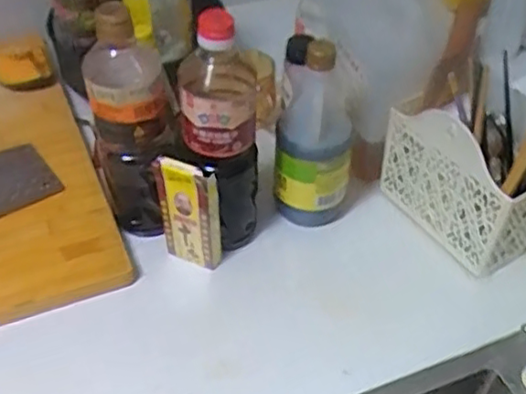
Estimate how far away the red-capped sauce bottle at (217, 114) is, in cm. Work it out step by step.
Edge pixels: (223, 8), (223, 250)
Physical size ≈ 24.9 cm
Size in pixels = 250 − 8 = 242 px
Focal length ≈ 660 px
Depth = focal length × physical size / size in pixels = 660 × 24.9 / 242 = 67.9 cm
